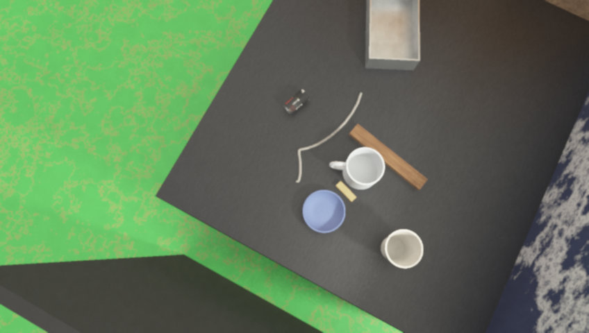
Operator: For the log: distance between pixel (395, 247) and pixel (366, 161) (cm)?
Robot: 21.9
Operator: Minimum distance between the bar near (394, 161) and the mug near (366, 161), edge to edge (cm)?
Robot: 1.1
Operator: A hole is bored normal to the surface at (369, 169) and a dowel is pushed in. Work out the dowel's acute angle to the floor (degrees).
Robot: 90
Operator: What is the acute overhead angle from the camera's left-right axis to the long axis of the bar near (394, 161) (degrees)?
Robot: 40
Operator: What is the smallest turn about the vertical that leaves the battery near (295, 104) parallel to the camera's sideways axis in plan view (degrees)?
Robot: 42
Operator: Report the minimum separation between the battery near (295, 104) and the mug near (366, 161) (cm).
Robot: 16.1
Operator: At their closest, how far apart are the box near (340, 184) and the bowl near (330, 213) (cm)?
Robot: 1.9
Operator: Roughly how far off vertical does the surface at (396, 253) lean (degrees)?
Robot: 89
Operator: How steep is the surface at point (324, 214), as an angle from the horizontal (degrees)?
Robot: 0
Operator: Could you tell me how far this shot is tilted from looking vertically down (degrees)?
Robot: 11
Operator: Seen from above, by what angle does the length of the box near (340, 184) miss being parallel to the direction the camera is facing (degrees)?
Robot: 45
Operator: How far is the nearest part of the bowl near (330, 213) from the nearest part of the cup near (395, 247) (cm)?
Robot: 10.4
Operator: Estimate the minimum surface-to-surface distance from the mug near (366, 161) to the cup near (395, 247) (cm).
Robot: 11.8
